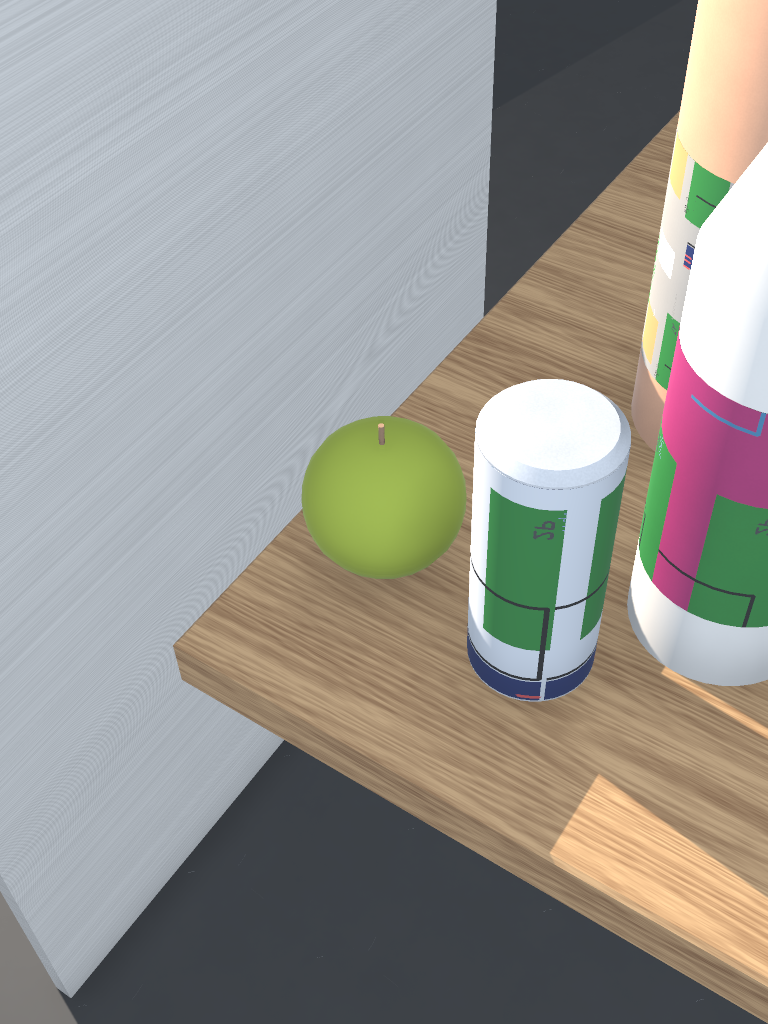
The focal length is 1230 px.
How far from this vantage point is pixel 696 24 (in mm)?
465

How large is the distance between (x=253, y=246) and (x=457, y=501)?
0.506 metres

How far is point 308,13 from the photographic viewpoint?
2.955 feet

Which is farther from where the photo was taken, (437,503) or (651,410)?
(651,410)

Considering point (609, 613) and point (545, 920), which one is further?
point (545, 920)

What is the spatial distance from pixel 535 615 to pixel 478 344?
23.5 centimetres

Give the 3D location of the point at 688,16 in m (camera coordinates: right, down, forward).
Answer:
(0.632, -1.028, 2.553)

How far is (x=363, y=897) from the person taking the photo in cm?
128.2

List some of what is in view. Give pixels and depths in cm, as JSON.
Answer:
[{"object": "can", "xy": [543, 534], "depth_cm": 42.1}]

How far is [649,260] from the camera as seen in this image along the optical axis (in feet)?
2.289

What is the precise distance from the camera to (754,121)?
45.3 centimetres

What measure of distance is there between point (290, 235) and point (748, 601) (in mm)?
632

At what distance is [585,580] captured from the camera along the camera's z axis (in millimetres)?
445

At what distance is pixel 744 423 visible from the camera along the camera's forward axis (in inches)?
15.87

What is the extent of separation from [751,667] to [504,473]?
0.517 ft

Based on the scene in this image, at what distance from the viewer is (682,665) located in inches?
19.85

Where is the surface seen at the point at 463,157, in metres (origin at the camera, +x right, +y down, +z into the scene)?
(0.078, -0.347, 1.203)

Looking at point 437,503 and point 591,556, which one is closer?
point 591,556
